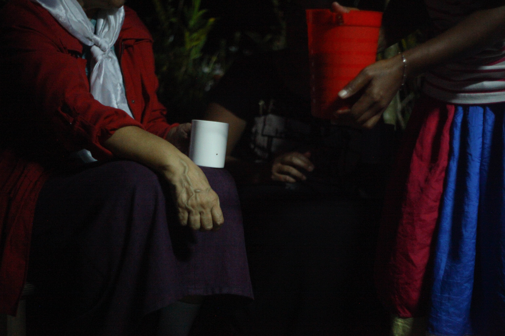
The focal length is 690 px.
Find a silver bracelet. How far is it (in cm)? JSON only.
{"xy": [404, 68], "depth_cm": 138.0}
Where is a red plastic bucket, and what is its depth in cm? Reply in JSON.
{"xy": [338, 53], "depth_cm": 132.9}
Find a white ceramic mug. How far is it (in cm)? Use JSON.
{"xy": [208, 143], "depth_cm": 146.7}
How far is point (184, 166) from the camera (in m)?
1.382
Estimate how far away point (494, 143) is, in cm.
143.8
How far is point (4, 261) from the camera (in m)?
1.400
